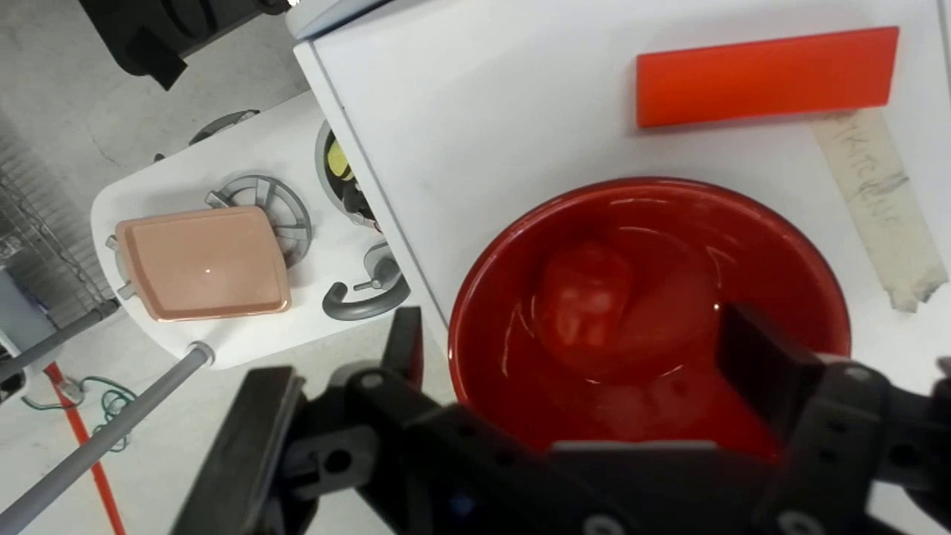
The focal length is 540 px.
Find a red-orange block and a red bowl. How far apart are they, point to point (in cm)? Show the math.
Red-orange block: pixel (766, 77), depth ≈ 21.6 cm
Red bowl: pixel (654, 389), depth ≈ 27.7 cm
Difference across the image ≈ 14.0 cm
Depth difference = 27.7 − 21.6 = 6.1 cm
Distance = √(difference across the image² + depth difference²) = √(14.0² + 6.1²) = 15.3 cm
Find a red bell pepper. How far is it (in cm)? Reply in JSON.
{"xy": [587, 294], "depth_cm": 24.0}
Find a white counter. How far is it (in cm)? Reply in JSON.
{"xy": [445, 112], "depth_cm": 25.2}
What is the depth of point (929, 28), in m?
0.21
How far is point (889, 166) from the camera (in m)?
0.23
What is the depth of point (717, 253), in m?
0.24
